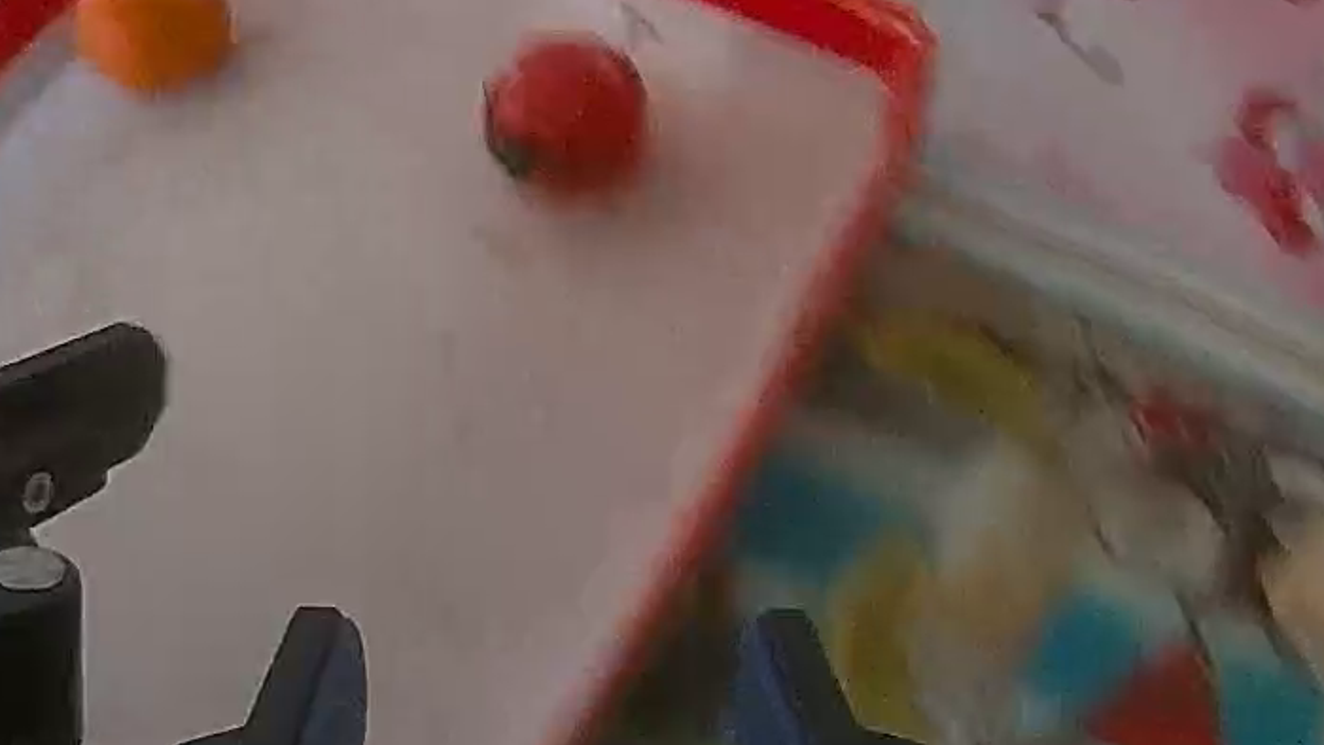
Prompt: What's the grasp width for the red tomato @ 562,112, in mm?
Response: 30 mm

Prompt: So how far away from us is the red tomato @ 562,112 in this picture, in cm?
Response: 20.9 cm

